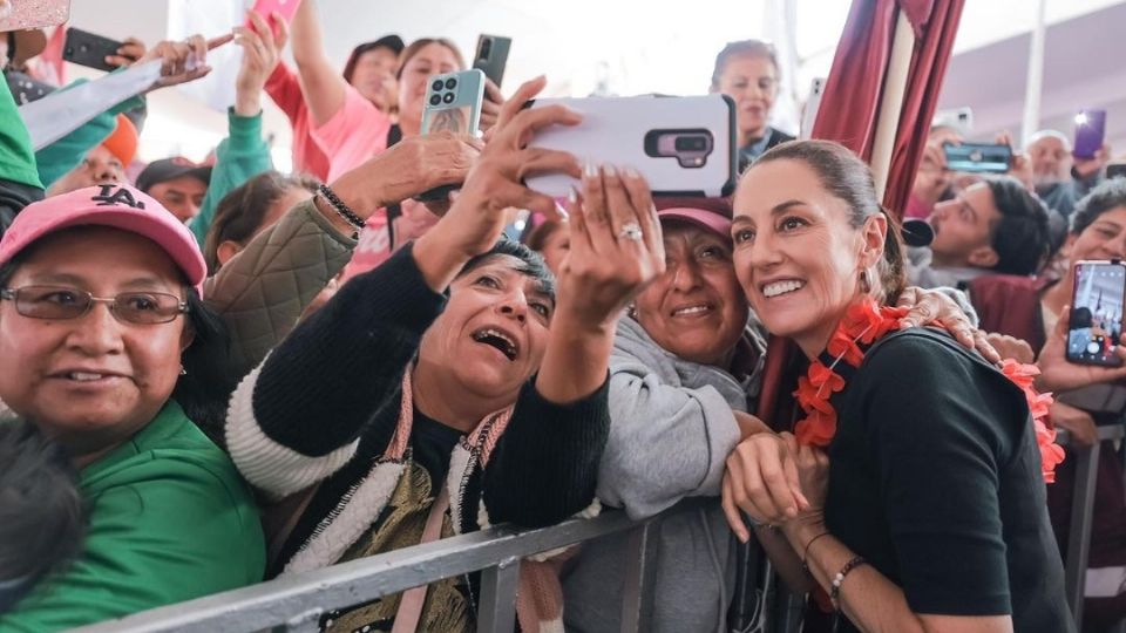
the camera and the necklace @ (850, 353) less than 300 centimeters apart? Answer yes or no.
yes

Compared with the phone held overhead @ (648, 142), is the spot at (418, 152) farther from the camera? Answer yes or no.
yes

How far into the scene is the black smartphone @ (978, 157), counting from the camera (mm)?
about 2661 millimeters

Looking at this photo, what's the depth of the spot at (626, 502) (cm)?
about 111.1 centimeters

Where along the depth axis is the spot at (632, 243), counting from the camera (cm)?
about 93.2 centimeters

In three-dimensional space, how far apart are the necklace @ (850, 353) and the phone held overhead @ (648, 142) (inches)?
about 15.1 inches

